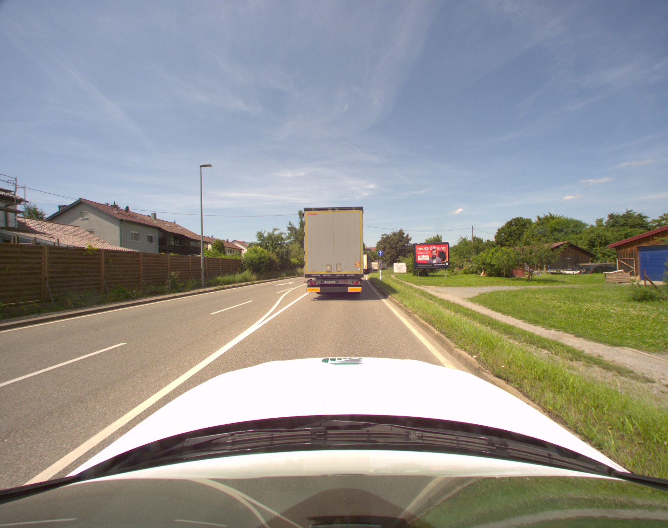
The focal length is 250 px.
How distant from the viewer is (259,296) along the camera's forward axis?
1260cm

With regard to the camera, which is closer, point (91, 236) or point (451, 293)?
point (451, 293)

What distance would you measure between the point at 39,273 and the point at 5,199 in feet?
65.4

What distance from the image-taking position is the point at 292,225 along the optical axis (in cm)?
5623

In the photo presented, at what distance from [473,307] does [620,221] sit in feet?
203

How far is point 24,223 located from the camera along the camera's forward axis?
21.3 m

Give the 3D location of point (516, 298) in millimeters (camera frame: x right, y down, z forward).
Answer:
(8537, 1700, 12017)

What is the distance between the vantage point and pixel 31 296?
7823 mm

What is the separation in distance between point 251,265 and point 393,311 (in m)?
18.8

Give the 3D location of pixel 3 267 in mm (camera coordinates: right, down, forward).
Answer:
(-9620, 133, 7181)

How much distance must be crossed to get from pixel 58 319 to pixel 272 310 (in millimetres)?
6030

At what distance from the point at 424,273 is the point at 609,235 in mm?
29390

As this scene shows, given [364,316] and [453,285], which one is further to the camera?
[453,285]

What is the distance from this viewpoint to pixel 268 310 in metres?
8.61

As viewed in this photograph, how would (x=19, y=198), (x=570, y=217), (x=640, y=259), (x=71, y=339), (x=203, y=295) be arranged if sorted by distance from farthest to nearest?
(x=570, y=217) → (x=640, y=259) → (x=19, y=198) → (x=203, y=295) → (x=71, y=339)

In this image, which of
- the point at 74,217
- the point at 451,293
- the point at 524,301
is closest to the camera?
the point at 524,301

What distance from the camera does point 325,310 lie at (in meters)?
8.25

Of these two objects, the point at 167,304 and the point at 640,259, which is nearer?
the point at 167,304

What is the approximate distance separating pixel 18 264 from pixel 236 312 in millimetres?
6503

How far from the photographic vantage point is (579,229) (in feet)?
154

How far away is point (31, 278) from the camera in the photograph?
7.82 m

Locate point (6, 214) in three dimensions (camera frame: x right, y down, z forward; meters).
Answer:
(-25.90, -3.68, 19.46)

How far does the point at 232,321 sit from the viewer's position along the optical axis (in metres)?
6.90
